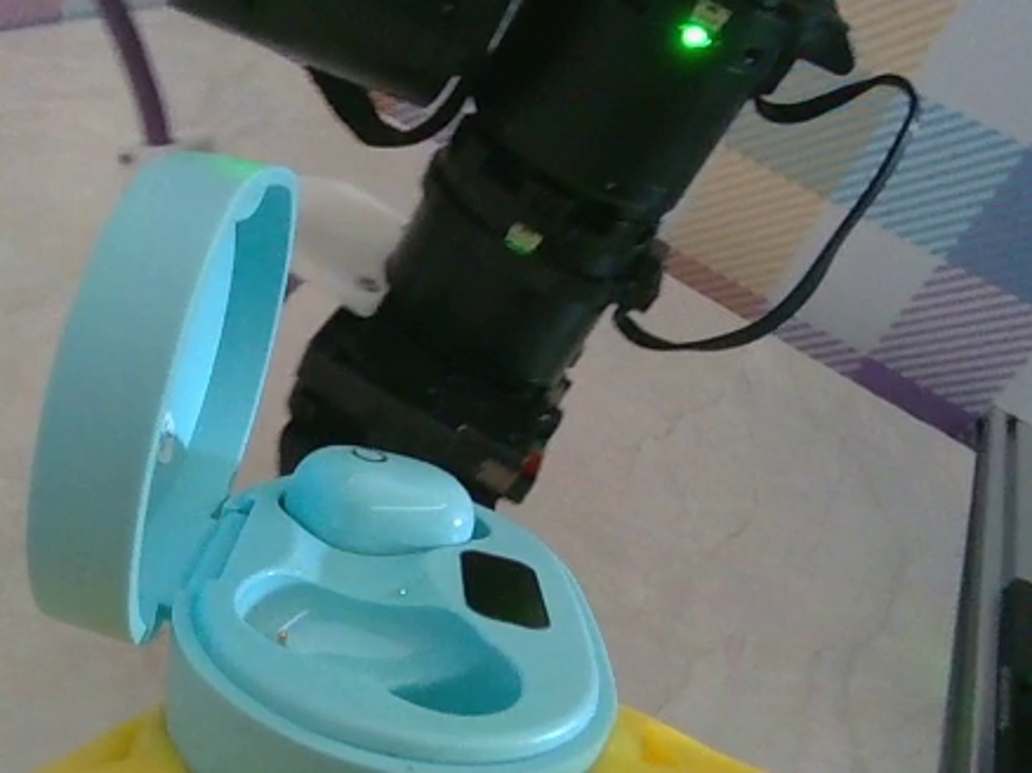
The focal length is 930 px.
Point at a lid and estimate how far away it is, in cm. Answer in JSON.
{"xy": [154, 418], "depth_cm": 6.7}
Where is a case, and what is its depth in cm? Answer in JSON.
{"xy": [401, 724], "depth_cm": 6.5}
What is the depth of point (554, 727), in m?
0.069
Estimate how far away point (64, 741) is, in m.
0.293
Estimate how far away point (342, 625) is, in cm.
8.4
